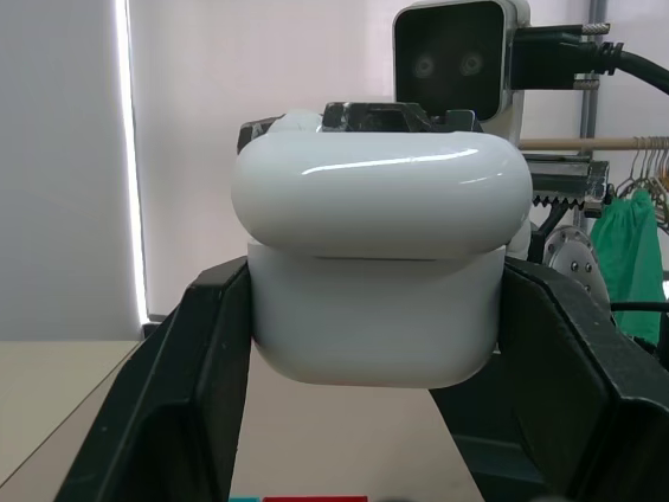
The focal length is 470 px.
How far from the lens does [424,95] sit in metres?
0.168

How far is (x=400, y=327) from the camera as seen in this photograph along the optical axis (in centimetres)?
8.9

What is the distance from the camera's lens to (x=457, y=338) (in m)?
0.089

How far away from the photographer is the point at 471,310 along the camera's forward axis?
8.8 centimetres

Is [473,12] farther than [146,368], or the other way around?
[473,12]

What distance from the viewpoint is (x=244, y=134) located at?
128mm

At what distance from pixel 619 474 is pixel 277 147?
6.9 centimetres

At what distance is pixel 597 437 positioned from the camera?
0.203 feet

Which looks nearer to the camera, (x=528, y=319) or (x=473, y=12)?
(x=528, y=319)

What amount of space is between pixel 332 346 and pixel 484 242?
0.035 m

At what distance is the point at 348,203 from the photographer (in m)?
0.073

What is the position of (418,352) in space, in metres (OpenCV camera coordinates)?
(0.016, 0.019, 0.090)

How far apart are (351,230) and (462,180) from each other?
19 mm

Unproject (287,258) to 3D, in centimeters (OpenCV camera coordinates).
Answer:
(-0.9, 0.1, 8.8)

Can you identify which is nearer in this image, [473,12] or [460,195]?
[460,195]

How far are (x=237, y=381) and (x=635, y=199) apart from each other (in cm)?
92.2

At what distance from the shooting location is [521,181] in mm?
74

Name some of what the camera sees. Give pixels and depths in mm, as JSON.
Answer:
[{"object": "white case", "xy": [380, 276], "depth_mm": 87}]
